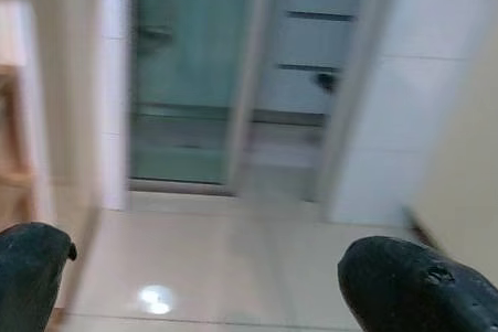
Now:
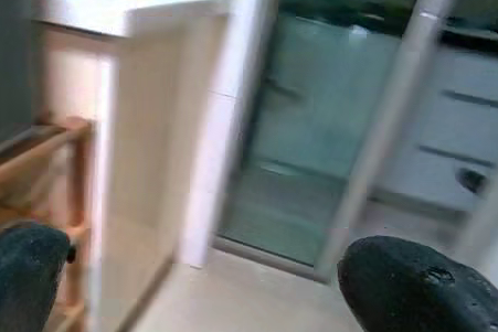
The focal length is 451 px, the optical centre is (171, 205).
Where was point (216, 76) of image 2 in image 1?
[99, 22]
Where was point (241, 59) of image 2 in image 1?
[118, 1]
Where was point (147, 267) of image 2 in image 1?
[79, 214]
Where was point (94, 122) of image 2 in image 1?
[17, 68]
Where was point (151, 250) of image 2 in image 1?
[79, 197]
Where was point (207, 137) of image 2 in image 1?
[102, 83]
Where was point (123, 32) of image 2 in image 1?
out of view
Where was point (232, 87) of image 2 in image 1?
[116, 30]
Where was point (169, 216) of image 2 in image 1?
[86, 163]
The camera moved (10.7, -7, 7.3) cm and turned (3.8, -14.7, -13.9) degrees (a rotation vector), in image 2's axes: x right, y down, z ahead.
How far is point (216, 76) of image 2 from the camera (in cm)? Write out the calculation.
Match in image 1: (99, 22)
Lens distortion: small
Without the rotation = (99, 22) rotated by (-3.8, 14.7, 13.9) degrees = (256, 57)
Parallax in x = 256 − 216 = 40 px
Pixels from centre = 256 − 171 = 85 px
Depth = (focal length × move right − pixels from centre × move ahead) / parallax = (451 × 10.7 − 85 × 7.3) / 40 = (4825.7 − 620.5) / 40 = 4205.2 / 40 = 105.1 cm
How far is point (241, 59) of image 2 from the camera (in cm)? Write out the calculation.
Match in image 1: (118, 1)
Lens distortion: small
Without the rotation = (118, 1) rotated by (-3.8, 14.7, 13.9) degrees = (280, 40)
Parallax in x = 280 − 241 = 39 px
Pixels from centre = 280 − 171 = 109 px
Depth = (focal length × move right − pixels from centre × move ahead) / parallax = (451 × 10.7 − 109 × 7.3) / 39 = (4825.7 − 795.7) / 39 = 4030 / 39 = 103.3 cm
